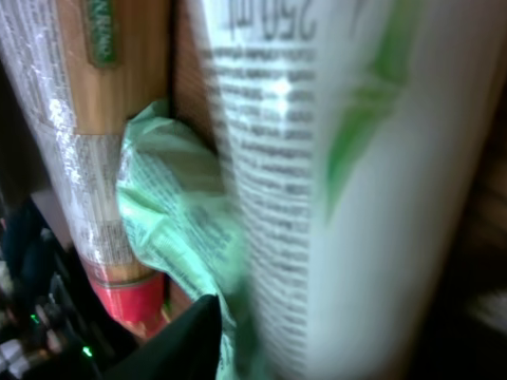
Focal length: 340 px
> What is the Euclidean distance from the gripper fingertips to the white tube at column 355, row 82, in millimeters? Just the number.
68
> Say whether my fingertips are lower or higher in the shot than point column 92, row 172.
lower
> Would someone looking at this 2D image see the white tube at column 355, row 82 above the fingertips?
yes
